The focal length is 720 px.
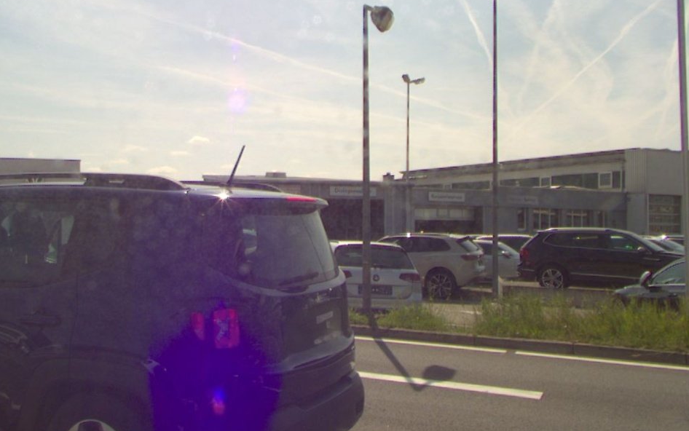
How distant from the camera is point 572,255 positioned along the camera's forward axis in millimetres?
19993

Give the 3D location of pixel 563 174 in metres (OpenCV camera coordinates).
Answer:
(15.72, -2.95, 56.20)

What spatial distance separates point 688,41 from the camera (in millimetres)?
9544

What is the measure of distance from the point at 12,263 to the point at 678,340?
697 centimetres

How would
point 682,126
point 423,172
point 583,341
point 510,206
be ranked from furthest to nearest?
point 423,172 > point 510,206 > point 682,126 > point 583,341

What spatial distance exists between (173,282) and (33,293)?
731mm

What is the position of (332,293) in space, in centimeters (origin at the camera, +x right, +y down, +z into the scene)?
(-7, 39, 377)

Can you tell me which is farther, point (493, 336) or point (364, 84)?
point (364, 84)

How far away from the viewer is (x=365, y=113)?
31.7 ft

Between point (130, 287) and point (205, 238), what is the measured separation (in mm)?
391

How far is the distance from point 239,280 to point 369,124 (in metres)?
6.75

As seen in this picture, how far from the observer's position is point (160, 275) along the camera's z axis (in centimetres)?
302

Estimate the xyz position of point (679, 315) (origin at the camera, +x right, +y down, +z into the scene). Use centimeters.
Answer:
(343, 100, 823)

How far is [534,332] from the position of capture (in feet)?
27.9

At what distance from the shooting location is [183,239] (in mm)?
3081

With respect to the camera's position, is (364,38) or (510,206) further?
(510,206)

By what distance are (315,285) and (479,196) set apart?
41356mm

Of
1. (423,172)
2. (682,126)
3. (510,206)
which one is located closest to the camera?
(682,126)

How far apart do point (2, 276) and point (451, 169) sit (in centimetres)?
6502

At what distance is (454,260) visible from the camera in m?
20.5

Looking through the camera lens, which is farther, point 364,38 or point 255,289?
point 364,38

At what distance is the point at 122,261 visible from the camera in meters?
3.08

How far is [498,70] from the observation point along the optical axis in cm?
2041
